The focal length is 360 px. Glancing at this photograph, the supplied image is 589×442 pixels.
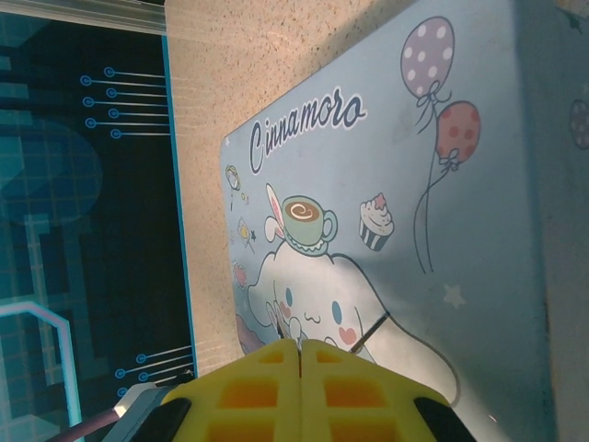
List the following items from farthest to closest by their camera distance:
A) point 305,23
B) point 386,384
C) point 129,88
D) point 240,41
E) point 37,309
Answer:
point 129,88, point 37,309, point 240,41, point 305,23, point 386,384

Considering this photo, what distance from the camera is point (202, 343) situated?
61.1cm

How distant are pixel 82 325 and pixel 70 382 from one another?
0.10 meters

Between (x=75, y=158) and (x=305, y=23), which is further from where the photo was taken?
(x=75, y=158)

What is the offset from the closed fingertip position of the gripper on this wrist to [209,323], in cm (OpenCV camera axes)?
(-13.6, 12.0, 46.8)

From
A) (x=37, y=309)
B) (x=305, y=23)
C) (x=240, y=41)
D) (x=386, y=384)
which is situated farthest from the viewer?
(x=37, y=309)

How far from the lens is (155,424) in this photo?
0.06m

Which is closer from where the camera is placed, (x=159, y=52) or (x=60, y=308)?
(x=60, y=308)

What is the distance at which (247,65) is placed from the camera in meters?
0.35

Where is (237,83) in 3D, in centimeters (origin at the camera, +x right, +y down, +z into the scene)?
(-6.0, -14.6, 37.0)

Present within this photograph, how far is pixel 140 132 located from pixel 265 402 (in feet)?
2.31

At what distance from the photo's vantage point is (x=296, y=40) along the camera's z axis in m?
0.27

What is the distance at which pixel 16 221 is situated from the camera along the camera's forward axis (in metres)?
0.59

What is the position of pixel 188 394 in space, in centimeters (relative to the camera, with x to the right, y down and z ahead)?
(-2.0, 3.1, 6.6)

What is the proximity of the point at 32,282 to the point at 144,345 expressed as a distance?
0.23m

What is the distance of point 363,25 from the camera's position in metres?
0.21

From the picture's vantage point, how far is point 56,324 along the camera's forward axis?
623 millimetres

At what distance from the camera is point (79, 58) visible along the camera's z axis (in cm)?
62.3

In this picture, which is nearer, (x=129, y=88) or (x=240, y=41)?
(x=240, y=41)

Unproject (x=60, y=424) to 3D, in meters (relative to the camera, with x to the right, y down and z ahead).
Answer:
(-0.417, 0.353, 0.631)

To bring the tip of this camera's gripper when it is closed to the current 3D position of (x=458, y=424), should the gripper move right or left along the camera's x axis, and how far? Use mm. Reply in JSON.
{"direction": "right", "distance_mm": 24}

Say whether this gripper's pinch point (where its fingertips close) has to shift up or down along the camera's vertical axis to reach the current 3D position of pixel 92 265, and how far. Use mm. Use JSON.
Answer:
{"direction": "down", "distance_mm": 40}

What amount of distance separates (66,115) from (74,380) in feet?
1.54

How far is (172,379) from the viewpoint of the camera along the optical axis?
0.73m

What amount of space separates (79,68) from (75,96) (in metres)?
0.05

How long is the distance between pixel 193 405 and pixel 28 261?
0.69 m

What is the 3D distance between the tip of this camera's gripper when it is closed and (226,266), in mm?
375
